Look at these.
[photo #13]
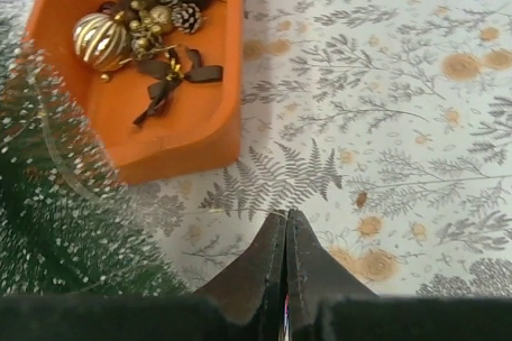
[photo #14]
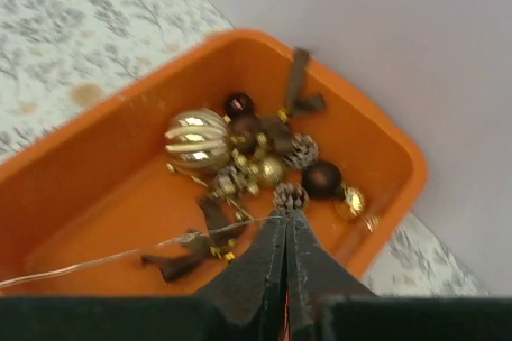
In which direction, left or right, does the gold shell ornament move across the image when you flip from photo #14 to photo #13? Left
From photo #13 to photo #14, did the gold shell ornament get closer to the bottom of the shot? Yes
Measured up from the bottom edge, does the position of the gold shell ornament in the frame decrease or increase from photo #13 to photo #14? Decrease
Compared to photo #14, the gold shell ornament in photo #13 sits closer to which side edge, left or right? Left
